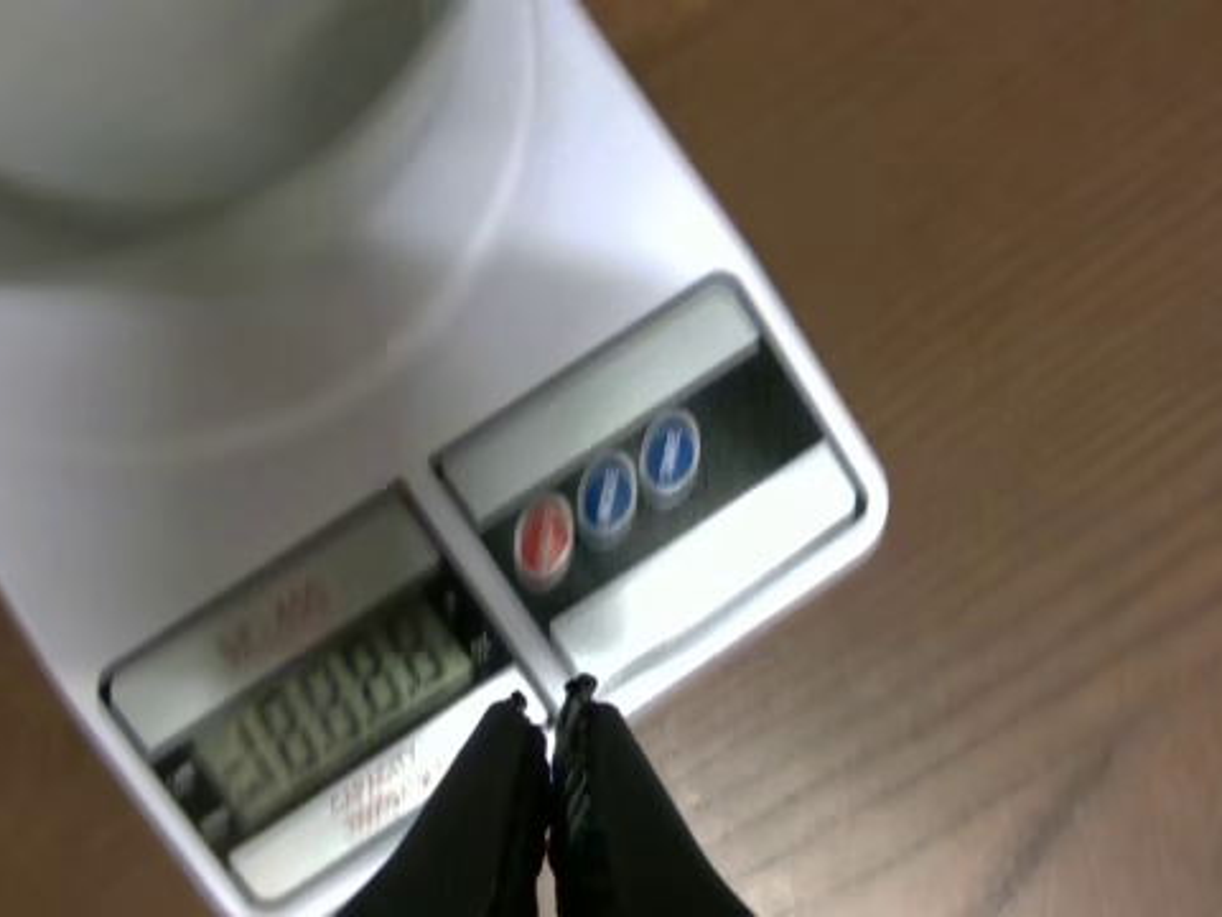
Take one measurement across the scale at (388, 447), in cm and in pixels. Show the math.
Actual size ≈ 15.1 cm
Edges: (4, 596), (674, 146)
Size in pixels = √((674 − 4)² + (596 − 146)²) = 807 px
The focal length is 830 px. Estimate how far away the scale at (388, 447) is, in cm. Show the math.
Distance from the camera = focal length × actual size ÷ size in pixels = 830 × 15.1 ÷ 807 = 15.5 cm
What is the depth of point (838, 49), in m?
0.184
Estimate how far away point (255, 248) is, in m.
0.138
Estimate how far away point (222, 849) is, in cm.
15.4
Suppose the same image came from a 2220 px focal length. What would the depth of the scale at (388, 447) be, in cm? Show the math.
Distance from the camera = focal length × actual size ÷ size in pixels = 2220 × 15.1 ÷ 807 = 41.5 cm
